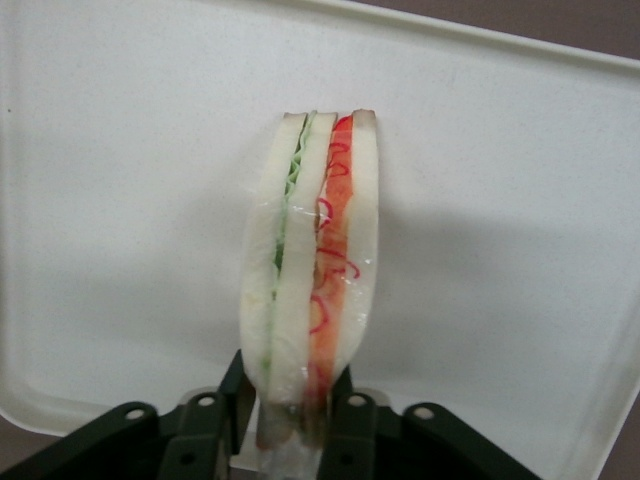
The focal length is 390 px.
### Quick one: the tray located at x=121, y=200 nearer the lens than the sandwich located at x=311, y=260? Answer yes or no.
no

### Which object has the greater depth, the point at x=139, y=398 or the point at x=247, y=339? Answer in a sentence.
It would be the point at x=139, y=398.

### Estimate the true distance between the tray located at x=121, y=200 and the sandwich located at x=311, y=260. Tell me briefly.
Roughly 13.6 cm.

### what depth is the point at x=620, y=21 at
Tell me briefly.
18.0 cm from the camera.

